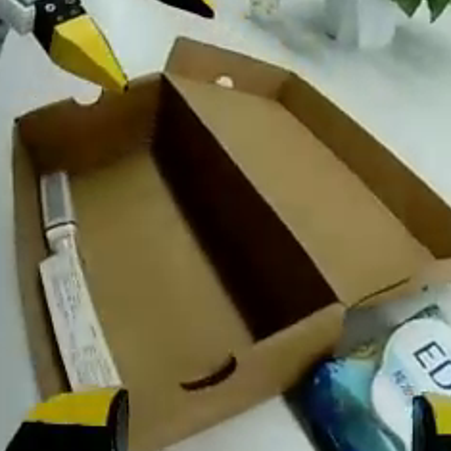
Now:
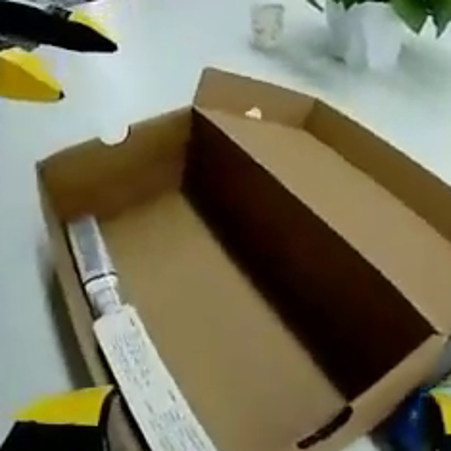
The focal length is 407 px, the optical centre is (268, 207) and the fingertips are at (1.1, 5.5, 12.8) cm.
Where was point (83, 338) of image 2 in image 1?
[28, 273]
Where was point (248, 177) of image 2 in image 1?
[200, 141]
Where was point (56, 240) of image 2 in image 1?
[24, 190]
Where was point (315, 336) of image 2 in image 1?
[245, 296]
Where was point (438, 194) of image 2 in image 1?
[390, 170]
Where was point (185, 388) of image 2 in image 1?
[106, 326]
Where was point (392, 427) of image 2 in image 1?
[303, 392]
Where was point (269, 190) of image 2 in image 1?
[215, 155]
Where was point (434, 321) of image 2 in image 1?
[337, 289]
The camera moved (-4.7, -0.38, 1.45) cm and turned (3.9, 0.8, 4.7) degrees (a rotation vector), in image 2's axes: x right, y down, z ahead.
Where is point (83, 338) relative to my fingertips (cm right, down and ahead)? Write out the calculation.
Same point in image 1: (28, 273)
Lens distortion: too large to triangulate
Depth ≈ 19.2 cm
Right of the camera ≈ -9.8 cm
Down from the camera ≈ 7.0 cm
From the fingertips = (right, down, depth) − fingertips = (-9.8, 7.0, 19.2) − (1.1, 5.5, 12.8) = (-10.9, 1.5, 6.4) cm
Between the fingers? no
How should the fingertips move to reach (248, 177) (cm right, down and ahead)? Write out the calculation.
Same point in image 1: (200, 141)
Lens distortion: small
Corrected for the turn = (200, 141) rotated by (-3.9, -0.8, -4.7) degrees = (191, 175)
Disparity in x = 191 − 248 = -57 px
Pixels from centre = 191 − 268 = -77 px
Depth = (focal length × move right − pixels from centre × move ahead) / disparity = (407 × (-4.7) − (-77) × 1.45) / (-57) = (-1912.9 − (-111.65)) / (-57) = -1801.25 / (-57) = 31.6 cm
Right of the camera = (x − centre x) × depth / focal length = (248 − 268) × 31.6 / 407 = -1.6 cm
Down from the camera = (y − centre y) × depth / focal length = (177 − 207) × 31.6 / 407 = -2.3 cm
From the fingertips = (right, down, depth) − fingertips = (-1.6, -2.3, 31.6) − (1.1, 5.5, 12.8) = (-2.7, -7.8, 18.8) cm
Between the fingers? no
